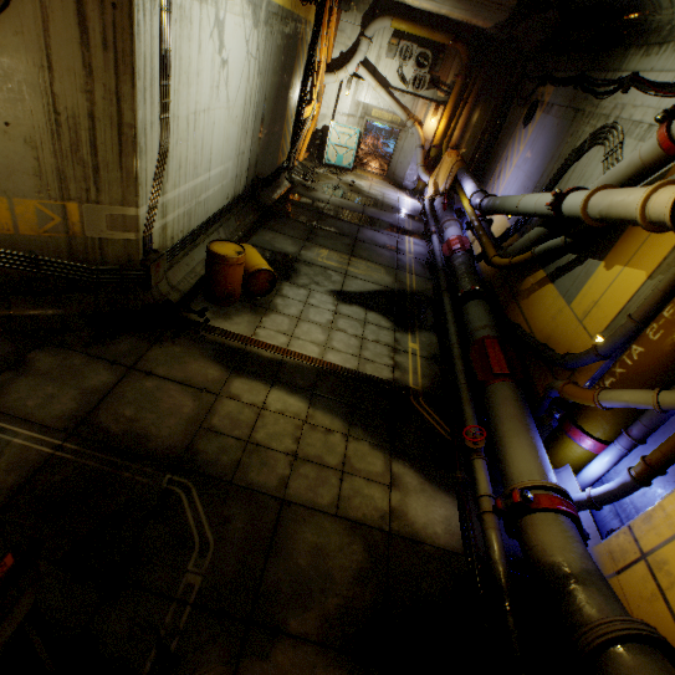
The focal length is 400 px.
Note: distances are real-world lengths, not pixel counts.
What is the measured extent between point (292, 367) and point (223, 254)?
268 centimetres

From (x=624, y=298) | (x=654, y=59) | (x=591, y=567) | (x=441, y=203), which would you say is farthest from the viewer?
(x=441, y=203)

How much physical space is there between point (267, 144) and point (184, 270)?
6467mm

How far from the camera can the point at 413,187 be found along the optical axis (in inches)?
886

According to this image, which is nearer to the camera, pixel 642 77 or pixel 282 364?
pixel 282 364

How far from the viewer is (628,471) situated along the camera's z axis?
18.8ft

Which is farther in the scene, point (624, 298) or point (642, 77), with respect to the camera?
point (642, 77)

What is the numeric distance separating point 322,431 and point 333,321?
344 cm

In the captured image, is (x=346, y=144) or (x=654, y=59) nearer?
(x=654, y=59)

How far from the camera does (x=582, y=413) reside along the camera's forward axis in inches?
261

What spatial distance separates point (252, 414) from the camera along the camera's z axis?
6.31 meters

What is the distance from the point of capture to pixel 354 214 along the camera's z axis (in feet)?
53.5

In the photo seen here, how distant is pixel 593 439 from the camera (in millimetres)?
6450

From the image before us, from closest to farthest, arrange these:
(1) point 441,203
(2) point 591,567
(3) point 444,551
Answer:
(2) point 591,567, (3) point 444,551, (1) point 441,203

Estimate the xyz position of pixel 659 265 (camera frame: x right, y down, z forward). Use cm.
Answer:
(494, -108, 652)

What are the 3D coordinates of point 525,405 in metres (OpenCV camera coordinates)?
(3.34, 1.25, 7.29)

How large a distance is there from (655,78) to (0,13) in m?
10.7

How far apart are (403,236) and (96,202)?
11515mm

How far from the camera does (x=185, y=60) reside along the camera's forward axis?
6681mm

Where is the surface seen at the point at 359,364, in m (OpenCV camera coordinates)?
(0.43, 0.59, 8.21)

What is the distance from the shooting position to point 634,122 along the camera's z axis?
8454 mm

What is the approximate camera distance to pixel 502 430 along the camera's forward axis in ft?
22.4

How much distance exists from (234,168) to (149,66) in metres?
4.88
